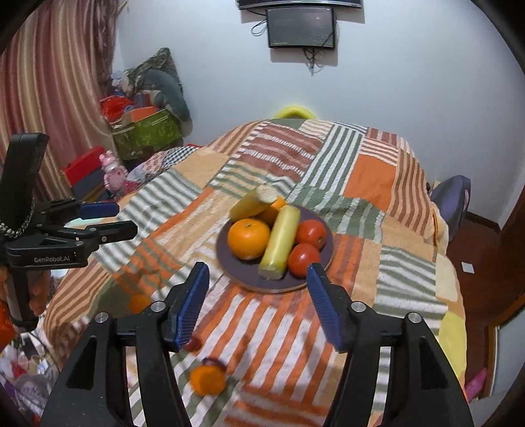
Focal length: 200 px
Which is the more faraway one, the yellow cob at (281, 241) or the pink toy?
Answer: the pink toy
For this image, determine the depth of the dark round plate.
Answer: approximately 0.303 m
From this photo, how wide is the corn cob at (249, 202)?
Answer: approximately 0.035 m
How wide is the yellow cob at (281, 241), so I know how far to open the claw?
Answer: approximately 0.036 m
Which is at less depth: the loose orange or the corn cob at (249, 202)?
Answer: the loose orange
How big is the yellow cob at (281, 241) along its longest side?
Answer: approximately 0.117 m
